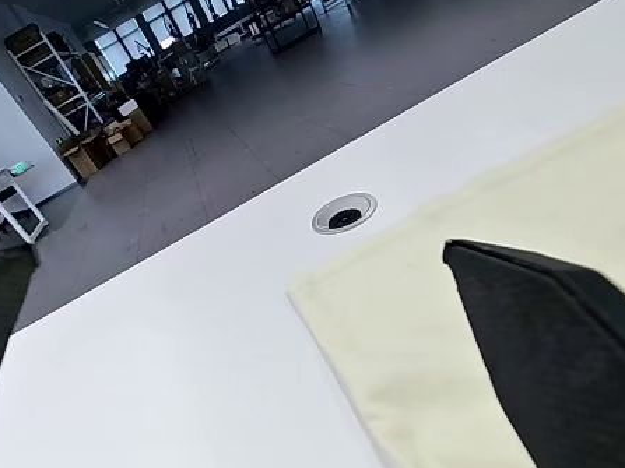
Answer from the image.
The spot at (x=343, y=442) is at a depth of 0.23 metres.
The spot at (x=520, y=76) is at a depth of 0.48 metres.
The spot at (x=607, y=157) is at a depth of 0.33 metres.
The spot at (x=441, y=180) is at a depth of 0.39 metres.
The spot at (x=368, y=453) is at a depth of 0.22 metres.
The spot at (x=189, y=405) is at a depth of 0.29 metres.
